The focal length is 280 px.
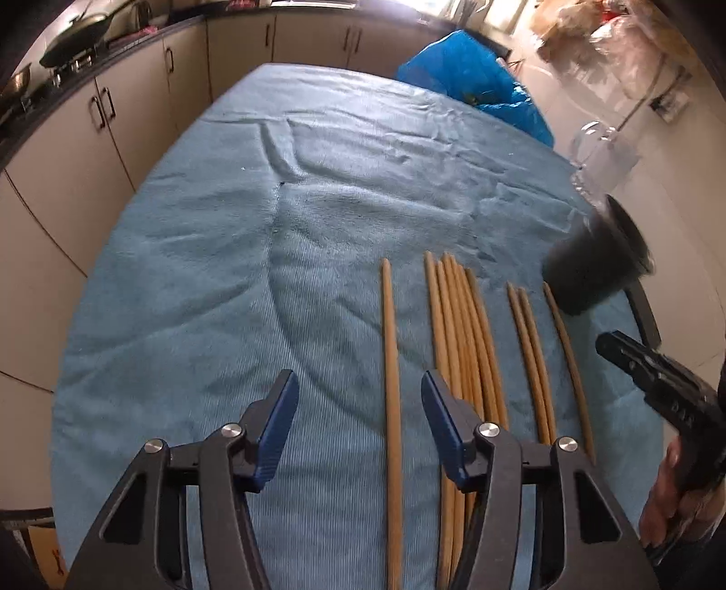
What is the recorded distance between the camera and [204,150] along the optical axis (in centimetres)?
20.8

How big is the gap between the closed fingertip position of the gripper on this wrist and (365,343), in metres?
0.036

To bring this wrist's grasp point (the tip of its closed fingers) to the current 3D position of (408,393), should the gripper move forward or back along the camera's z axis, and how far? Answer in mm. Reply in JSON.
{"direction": "forward", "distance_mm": 26}

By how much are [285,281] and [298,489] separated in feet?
0.402

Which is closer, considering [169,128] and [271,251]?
[271,251]

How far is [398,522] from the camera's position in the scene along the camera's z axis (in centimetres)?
11.8

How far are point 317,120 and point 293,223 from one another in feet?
0.525

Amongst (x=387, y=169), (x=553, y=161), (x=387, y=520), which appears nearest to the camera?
(x=387, y=520)

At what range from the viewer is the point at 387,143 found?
10.31 inches

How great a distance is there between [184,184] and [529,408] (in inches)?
12.88

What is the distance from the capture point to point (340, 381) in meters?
0.151

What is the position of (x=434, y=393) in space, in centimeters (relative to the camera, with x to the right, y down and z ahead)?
(2.8, 3.3, 9.8)

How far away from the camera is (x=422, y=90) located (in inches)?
14.53

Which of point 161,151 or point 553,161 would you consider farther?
point 161,151

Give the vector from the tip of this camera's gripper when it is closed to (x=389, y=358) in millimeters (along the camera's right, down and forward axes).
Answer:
(17, -3, 31)

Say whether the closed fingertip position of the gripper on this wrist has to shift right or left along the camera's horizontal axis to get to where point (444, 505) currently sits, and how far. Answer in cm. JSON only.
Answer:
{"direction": "right", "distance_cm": 4.9}

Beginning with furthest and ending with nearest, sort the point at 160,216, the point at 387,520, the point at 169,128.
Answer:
the point at 169,128 → the point at 160,216 → the point at 387,520

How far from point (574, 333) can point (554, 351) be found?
4.4 centimetres

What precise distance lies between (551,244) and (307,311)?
0.272 metres

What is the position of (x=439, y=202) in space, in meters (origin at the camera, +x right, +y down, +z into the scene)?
(0.071, -0.092, 0.235)

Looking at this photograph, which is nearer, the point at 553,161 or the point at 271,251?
the point at 271,251

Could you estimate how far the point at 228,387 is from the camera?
135 mm

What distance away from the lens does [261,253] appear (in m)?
0.175

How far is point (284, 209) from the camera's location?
194 millimetres

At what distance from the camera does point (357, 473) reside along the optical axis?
0.131 meters

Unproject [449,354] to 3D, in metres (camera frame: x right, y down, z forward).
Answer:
(0.057, 0.033, 0.172)

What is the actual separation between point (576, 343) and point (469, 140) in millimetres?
287
